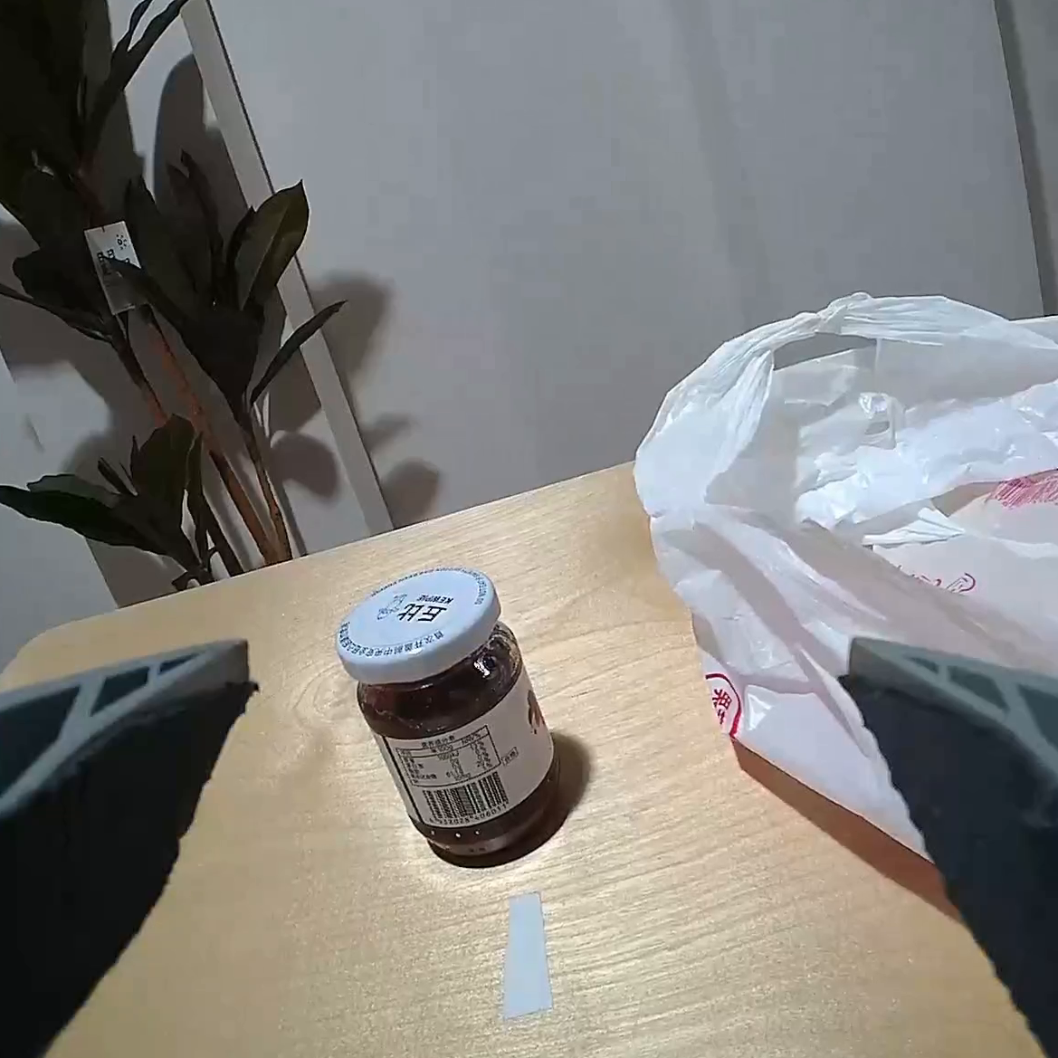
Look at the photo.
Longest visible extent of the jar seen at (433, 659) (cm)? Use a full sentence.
Along its longest axis, the jar seen at (433, 659) measures 10.3cm.
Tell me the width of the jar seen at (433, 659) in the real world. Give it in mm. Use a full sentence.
The jar seen at (433, 659) is roughly 53mm across.
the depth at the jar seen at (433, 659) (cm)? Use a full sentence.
The camera sees the jar seen at (433, 659) at a depth of 27.0cm.
